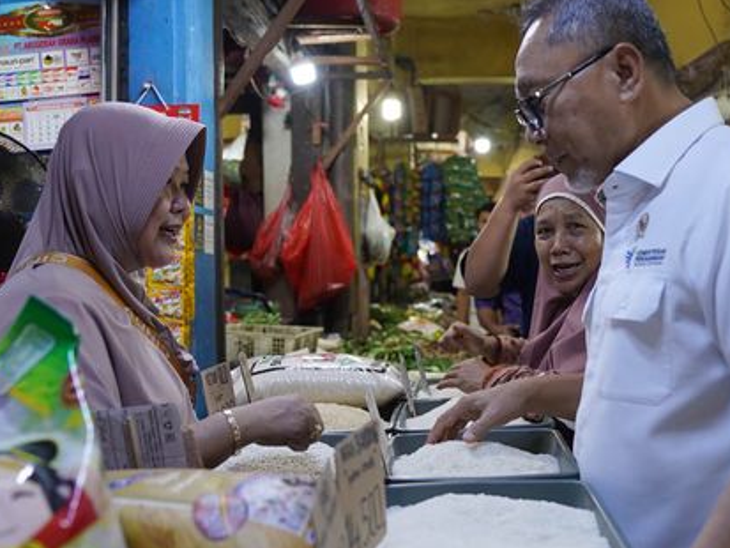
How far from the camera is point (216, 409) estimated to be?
1.83 m

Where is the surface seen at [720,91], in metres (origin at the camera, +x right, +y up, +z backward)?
(3.06, 1.58, -6.36)

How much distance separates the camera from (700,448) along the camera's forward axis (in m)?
1.20

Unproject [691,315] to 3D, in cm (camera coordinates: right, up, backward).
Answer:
(53, -7, -119)

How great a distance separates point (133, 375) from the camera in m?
1.75

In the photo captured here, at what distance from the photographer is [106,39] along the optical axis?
3526 millimetres

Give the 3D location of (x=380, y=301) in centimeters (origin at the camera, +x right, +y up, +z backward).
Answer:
(22, -36, -998)

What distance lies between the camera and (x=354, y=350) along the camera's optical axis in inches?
220

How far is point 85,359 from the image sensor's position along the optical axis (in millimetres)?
1623

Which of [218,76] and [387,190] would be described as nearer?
[218,76]

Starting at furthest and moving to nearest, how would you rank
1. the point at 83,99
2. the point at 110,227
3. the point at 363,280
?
1. the point at 363,280
2. the point at 83,99
3. the point at 110,227

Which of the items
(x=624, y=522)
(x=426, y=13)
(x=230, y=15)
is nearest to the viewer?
(x=624, y=522)

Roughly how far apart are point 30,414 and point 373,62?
5.09m

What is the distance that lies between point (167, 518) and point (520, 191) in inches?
91.7

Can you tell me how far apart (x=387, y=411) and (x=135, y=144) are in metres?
1.60

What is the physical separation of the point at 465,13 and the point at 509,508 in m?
11.0

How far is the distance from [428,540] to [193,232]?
9.37 ft

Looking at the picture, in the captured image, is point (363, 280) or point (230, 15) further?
point (363, 280)

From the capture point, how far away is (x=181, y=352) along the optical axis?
2076 millimetres

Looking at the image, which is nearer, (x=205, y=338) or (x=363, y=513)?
(x=363, y=513)

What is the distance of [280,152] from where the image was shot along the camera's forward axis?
695cm

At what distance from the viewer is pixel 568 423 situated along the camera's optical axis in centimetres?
194

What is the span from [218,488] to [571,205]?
5.81 feet
